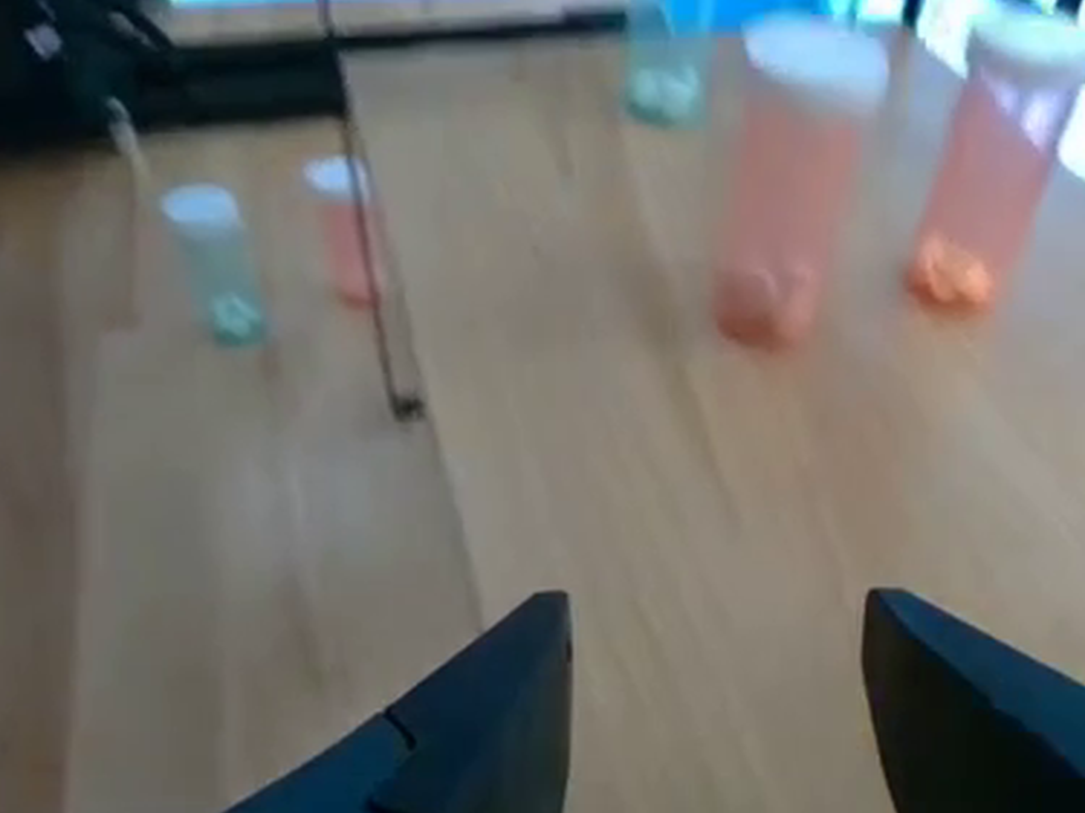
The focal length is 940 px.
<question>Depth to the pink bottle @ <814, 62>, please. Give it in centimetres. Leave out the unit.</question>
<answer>17</answer>
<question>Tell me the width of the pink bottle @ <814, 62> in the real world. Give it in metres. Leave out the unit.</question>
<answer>0.02</answer>
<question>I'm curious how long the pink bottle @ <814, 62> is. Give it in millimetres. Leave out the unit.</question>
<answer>65</answer>
